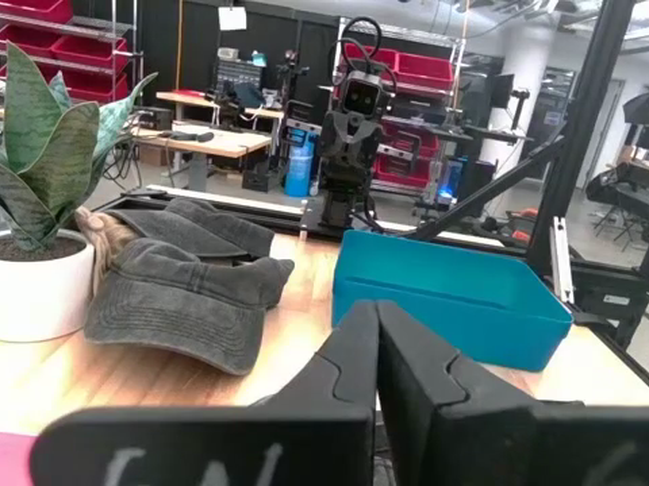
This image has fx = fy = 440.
### In terms of distance to the camera, which is greater: the point at (222, 178) or the point at (601, 313)?
the point at (222, 178)

### In terms of distance to the camera, which is greater: the point at (0, 95) or the point at (438, 331)?
the point at (0, 95)

### In terms of distance to the camera, which is greater: the point at (563, 357) or the point at (238, 209)?
the point at (238, 209)

### Estimate the true distance between the point at (601, 313) and the point at (108, 242). (in mm) A rough figure will do.
About 811 mm.

### The point at (108, 242) — depth? (in mm) A rough figure will do.
It's 466 mm away.

